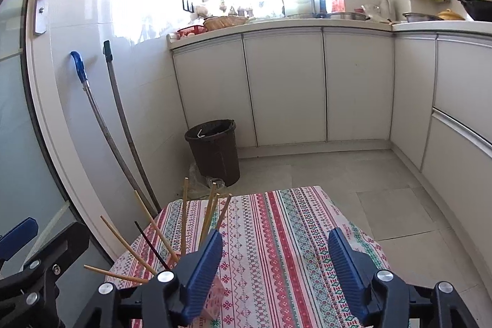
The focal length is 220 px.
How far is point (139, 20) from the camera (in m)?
0.625
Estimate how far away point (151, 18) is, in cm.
71.5
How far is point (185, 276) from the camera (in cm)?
7.5
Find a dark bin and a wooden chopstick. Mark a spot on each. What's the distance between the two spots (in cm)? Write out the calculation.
Dark bin: at (211, 141), depth ≈ 94.1 cm
Wooden chopstick: at (103, 272), depth ≈ 18.9 cm
Offset in the image plane ≈ 29.7 cm
Depth offset = 94.1 - 18.9 = 75.2 cm
Straight-line distance = sqrt(offset in the image plane^2 + depth offset^2) = sqrt(29.7^2 + 75.2^2) = 80.9 cm
